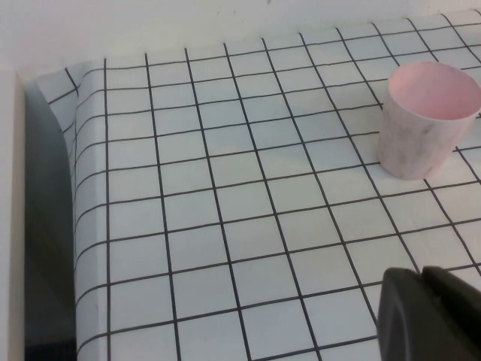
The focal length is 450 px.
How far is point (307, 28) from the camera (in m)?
0.616
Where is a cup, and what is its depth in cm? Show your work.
Position in the image: (433, 99)
Edges: (416, 178), (441, 63)
Apparent size = sqrt((441 - 416)^2 + (178 - 63)^2) = 118 px
Real size ≈ 10.7 cm
Depth = focal length * real size / apparent size = 450 * 10.7 / 118 = 40.8 cm
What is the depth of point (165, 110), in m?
0.516
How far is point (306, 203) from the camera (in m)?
0.425
